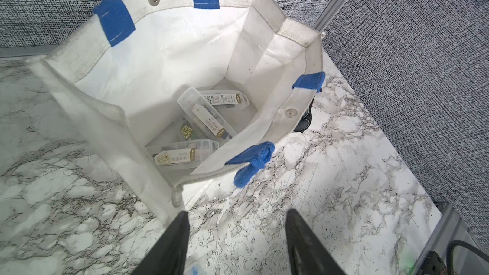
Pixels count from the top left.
Q: Is the canvas bag at pixel (165, 43) on the gripper's line, within 2 in?
A: Nope
Q: How much distance separates the camera from the canvas bag at pixel (165, 43)?
A: 11 in
